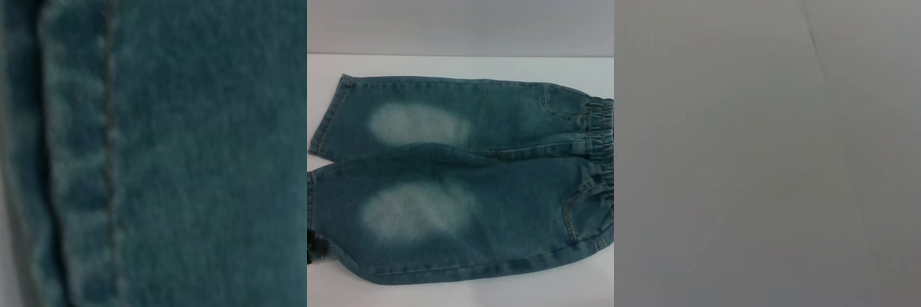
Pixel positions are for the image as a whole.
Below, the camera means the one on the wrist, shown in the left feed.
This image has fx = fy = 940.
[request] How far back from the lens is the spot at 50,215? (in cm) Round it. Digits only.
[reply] 18
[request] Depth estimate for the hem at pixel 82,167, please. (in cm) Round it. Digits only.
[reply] 18
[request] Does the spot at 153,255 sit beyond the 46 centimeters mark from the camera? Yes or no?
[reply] No
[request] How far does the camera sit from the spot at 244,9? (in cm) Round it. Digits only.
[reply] 22
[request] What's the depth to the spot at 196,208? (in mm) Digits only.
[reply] 208
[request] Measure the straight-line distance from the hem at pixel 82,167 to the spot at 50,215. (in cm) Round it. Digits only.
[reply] 1
